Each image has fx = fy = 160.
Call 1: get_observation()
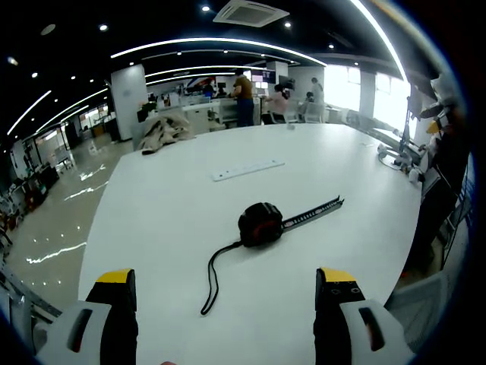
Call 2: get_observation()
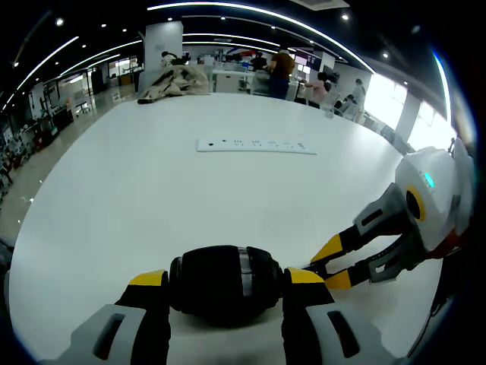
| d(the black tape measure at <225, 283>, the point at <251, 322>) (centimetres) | 9.6 |
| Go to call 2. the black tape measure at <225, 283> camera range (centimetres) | 7.5 |
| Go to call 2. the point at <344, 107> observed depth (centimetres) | 228.5 |
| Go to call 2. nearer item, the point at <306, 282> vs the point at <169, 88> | point at <306, 282> |
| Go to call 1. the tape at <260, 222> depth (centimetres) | 28.0 |
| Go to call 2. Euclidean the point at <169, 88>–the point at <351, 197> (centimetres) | 84.6 |
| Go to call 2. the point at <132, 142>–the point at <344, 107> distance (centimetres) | 357.3 |
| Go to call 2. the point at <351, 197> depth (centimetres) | 26.7 |
